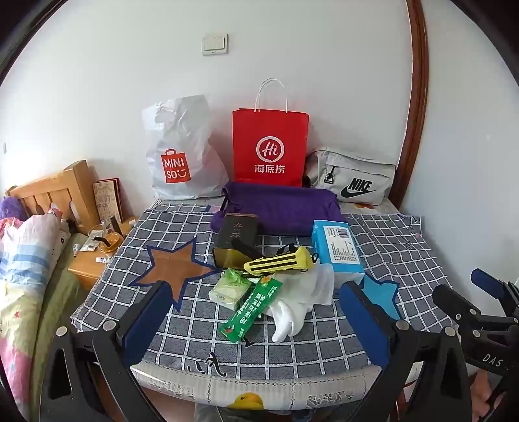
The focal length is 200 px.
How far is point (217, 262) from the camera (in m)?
0.40
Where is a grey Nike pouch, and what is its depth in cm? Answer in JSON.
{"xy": [354, 179], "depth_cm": 60.2}
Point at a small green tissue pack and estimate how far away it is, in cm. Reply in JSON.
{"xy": [230, 289], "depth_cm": 33.5}
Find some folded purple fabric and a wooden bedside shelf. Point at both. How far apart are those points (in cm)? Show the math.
Folded purple fabric: at (279, 208), depth ≈ 59.0 cm
Wooden bedside shelf: at (91, 263), depth ≈ 57.8 cm
Offset across the image ≈ 74.8 cm
Depth offset = 59.0 − 57.8 = 1.2 cm
Total distance = √(offset across the image² + depth offset²) = √(74.8² + 1.2²) = 74.8 cm
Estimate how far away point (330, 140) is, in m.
0.67
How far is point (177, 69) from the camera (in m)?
0.49
